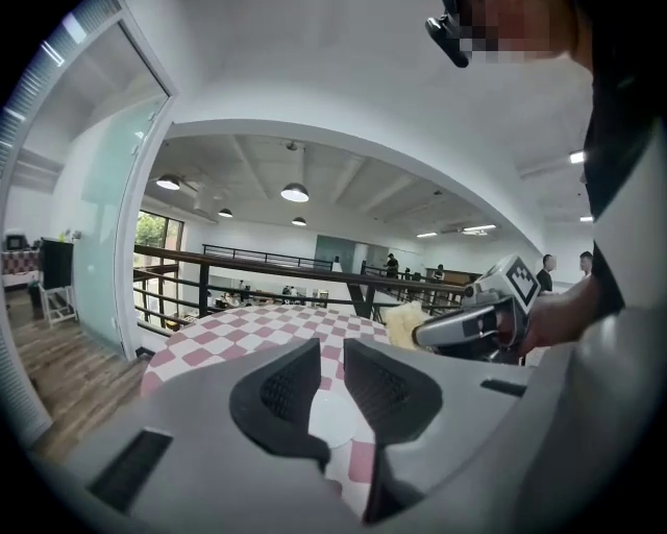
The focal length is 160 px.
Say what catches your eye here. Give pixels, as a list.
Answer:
- plate [335,417]

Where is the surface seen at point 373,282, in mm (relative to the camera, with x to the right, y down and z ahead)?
(343, 145, 1273)

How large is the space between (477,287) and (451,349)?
105 millimetres

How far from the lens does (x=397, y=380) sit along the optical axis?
0.198ft

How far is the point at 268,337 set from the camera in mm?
549

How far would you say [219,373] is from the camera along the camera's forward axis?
5.3 cm

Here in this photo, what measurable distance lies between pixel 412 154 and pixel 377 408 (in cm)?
185.3

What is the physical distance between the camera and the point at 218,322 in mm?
557

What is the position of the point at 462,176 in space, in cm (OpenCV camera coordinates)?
(159.3, -108.0, 144.8)

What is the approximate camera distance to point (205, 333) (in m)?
0.458

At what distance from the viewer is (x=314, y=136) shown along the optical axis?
116.4 centimetres

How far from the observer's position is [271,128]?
3.487 feet

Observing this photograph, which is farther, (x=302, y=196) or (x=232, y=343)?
(x=302, y=196)

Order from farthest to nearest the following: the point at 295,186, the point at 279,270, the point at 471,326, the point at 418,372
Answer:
1. the point at 295,186
2. the point at 279,270
3. the point at 471,326
4. the point at 418,372

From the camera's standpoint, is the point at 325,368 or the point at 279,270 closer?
the point at 325,368

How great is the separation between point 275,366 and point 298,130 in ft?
5.334

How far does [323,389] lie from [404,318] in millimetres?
324

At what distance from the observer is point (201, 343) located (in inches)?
15.58
